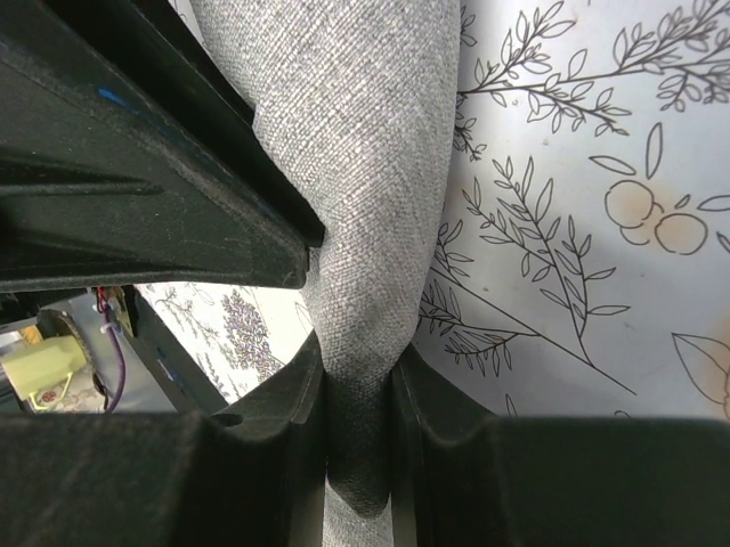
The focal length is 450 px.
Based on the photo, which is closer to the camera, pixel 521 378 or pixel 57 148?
pixel 57 148

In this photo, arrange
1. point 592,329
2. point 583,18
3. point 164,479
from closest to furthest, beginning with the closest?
point 164,479, point 583,18, point 592,329

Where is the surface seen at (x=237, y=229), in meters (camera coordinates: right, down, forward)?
(-0.027, -0.010, 0.093)

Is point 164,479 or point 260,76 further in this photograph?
point 260,76

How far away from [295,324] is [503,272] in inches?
4.44

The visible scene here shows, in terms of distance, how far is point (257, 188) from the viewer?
0.342 ft

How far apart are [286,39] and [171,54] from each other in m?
0.025

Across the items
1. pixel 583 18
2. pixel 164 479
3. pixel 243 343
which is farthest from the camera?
pixel 243 343

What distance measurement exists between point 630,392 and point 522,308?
1.19 inches

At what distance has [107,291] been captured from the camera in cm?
46.9

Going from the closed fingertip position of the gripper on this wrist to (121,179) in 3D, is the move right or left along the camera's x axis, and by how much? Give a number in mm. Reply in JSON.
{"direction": "left", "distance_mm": 47}

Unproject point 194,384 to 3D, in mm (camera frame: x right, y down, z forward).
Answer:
(-140, 87, 365)

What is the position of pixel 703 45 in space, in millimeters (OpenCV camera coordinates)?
(55, -38, 72)

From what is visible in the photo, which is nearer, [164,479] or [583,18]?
[164,479]

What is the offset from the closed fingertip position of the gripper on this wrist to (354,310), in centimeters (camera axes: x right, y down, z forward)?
(-0.1, -1.2, -5.0)

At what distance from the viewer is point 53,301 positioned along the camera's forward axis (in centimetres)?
44.4

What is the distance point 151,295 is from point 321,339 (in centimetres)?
30.5

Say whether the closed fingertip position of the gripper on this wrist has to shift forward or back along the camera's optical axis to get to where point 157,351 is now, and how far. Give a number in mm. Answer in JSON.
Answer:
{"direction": "forward", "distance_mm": 268}

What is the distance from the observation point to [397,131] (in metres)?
0.087

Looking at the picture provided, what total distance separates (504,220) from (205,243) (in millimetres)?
70

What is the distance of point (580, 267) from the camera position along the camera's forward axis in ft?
0.326

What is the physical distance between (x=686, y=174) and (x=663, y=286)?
22 mm

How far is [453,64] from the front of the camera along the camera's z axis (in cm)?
9.5

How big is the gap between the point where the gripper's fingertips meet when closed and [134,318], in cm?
36.6

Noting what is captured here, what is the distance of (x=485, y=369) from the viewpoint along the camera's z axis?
131 mm

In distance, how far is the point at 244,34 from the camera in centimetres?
8.8

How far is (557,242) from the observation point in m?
0.101
